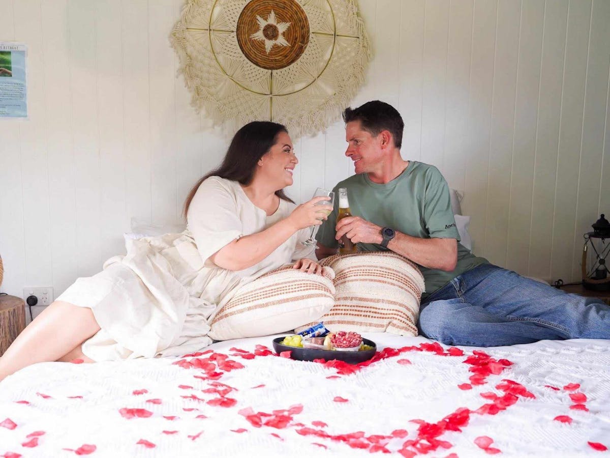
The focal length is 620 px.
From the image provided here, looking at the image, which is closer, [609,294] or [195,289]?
[195,289]

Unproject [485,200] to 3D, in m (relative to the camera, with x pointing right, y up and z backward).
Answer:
(0.97, 0.15, -3.30)

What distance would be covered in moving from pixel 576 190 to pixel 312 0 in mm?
1752

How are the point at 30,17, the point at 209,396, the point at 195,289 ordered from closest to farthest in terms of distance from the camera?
the point at 209,396, the point at 195,289, the point at 30,17

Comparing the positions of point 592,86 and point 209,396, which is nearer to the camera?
point 209,396

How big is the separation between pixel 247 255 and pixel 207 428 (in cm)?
89

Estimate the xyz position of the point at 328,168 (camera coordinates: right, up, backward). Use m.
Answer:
(0.12, 0.31, -3.14)

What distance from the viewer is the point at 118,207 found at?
2998 millimetres

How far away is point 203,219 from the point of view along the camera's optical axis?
213 centimetres

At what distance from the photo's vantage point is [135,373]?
1628 mm

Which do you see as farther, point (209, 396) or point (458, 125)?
point (458, 125)

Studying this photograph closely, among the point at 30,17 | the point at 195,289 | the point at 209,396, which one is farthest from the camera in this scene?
the point at 30,17

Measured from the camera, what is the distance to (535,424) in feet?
4.30

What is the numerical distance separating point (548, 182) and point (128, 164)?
2.22 meters

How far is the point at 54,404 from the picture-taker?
4.53ft

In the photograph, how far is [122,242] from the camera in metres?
3.01

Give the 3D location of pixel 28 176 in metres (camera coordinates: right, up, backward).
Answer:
(-1.31, 0.25, -2.92)

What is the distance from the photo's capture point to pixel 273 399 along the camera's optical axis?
1.46m

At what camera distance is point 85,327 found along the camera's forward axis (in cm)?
183

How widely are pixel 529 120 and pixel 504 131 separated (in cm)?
15

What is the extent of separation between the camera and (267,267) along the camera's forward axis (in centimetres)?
228

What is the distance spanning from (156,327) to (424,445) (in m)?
0.97

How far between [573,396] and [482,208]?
1.93 m
